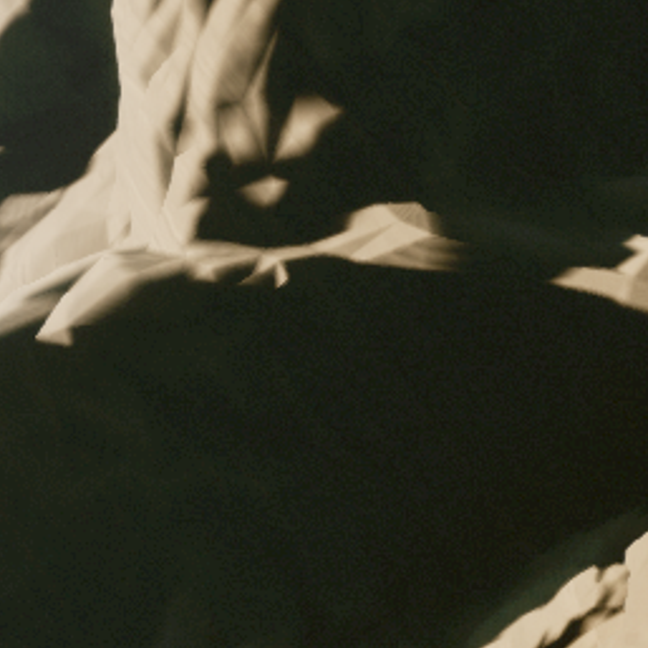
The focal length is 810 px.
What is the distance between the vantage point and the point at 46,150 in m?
37.9

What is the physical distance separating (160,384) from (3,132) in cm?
2385

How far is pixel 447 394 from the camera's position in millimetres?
18921

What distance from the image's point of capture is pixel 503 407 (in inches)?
715

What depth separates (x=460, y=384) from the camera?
1876 cm

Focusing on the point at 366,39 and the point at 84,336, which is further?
the point at 366,39

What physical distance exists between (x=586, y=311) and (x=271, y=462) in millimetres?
8645

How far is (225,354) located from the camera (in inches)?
848

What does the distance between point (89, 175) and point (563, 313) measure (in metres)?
23.6

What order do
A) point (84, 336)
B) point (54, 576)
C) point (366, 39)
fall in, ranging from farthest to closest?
1. point (366, 39)
2. point (54, 576)
3. point (84, 336)

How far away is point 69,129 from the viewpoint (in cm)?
3815

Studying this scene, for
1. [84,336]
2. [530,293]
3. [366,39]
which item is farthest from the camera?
[366,39]

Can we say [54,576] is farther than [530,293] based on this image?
Yes

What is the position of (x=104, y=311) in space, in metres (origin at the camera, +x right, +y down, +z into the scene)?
(-5.59, -0.22, 20.76)

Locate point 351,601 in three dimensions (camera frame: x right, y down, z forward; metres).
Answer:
(0.67, 6.66, 18.59)

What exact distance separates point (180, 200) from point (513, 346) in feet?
36.0

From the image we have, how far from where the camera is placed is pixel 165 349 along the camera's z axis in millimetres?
21019

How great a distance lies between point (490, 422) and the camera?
18.3 meters

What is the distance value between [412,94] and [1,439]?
1488 centimetres

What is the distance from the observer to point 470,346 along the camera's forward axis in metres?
18.8

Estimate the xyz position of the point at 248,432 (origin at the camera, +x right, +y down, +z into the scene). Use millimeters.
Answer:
(-1963, 2907, 20822)

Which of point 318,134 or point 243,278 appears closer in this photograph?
point 243,278

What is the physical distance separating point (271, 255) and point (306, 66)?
597 cm
